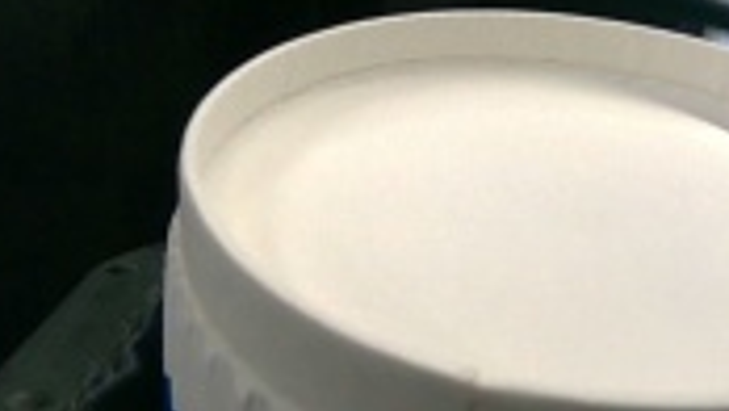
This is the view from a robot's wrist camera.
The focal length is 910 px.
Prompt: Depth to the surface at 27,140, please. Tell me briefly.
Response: Along the camera's viewing axis, the surface at 27,140 is 1.26 m out.

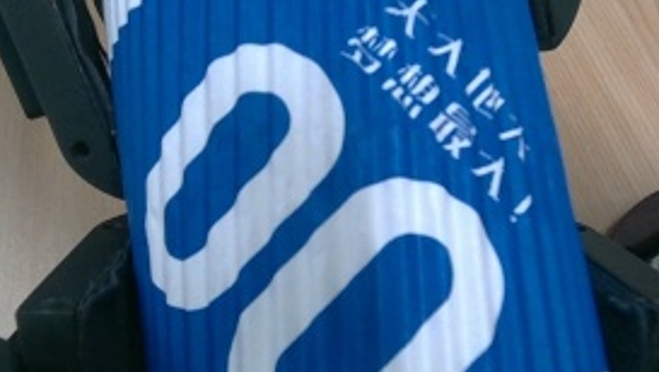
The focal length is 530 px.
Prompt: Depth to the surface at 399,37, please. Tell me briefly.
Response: Along the camera's viewing axis, the surface at 399,37 is 0.07 m out.

